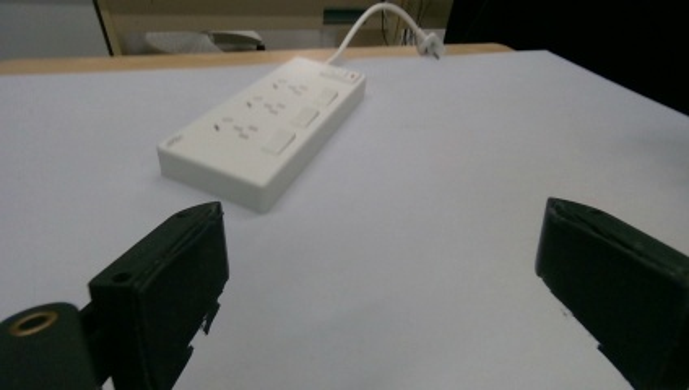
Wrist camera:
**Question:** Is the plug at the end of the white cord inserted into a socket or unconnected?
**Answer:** The plug is unconnected.

**Question:** checking depth order, the spot at (205, 46) or the spot at (434, 332) nearer the camera? Answer in a sentence.
**Answer:** The spot at (434, 332) is closest.

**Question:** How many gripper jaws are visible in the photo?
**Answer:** Two jaws.

**Question:** Distance of the white power strip @ (264, 132) from the lens? Roughly is fine. Tell me briefly.
**Answer:** Looks like 269 mm.

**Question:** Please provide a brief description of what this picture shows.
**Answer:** A white power strip with its cord lies on a white tabletop, with the dark jaws of a gripper visible in the foreground.

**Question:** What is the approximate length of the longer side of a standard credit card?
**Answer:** About 8.6 centimetres.

